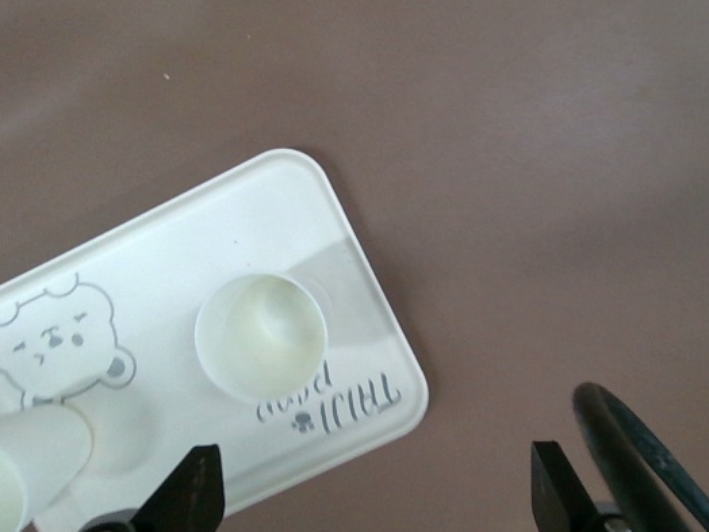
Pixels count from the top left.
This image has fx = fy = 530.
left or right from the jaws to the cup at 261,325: Left
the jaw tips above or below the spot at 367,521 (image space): Above
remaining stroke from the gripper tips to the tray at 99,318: 22.1 centimetres
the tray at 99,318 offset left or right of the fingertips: 21.6 centimetres left
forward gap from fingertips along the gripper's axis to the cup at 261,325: 21.6 centimetres
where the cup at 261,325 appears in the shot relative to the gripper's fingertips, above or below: Above
